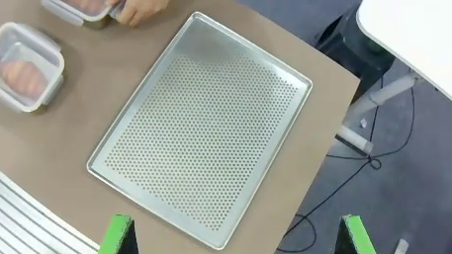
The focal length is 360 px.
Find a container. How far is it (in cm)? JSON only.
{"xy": [18, 44], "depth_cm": 66.6}
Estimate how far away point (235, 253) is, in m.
0.67
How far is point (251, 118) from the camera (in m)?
0.73
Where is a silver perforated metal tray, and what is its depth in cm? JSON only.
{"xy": [193, 141], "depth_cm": 69.8}
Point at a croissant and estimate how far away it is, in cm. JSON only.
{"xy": [22, 76], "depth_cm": 62.1}
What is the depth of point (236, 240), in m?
0.67
